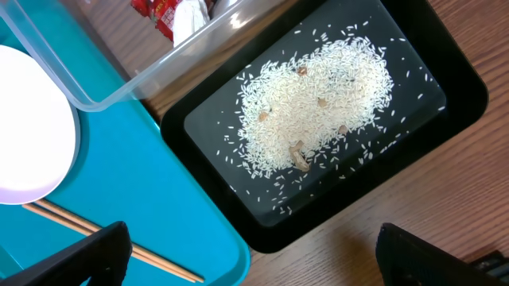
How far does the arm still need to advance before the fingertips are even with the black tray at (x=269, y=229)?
around 16.6 centimetres

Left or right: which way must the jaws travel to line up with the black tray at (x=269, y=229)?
right

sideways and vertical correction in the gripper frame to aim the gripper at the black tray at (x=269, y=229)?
1.9 centimetres right; 15.3 centimetres down

